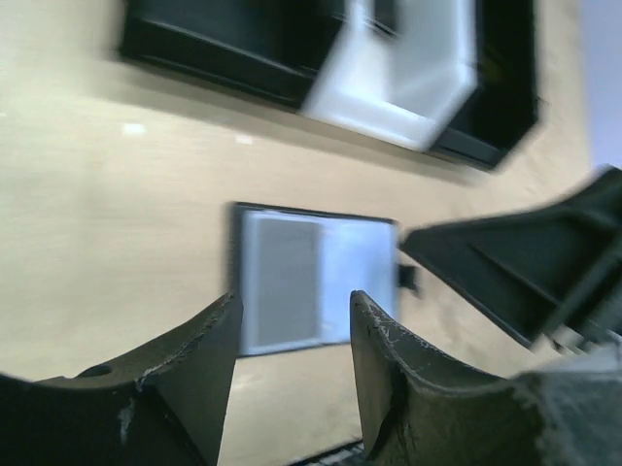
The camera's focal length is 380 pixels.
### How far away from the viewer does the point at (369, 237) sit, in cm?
31.4cm.

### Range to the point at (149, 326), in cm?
22.1cm.

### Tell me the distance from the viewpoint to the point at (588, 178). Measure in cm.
61.0cm.

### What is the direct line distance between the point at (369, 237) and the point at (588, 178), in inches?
20.0in.

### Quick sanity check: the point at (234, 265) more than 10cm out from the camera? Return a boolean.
True

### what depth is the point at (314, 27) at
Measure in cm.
23.8cm.

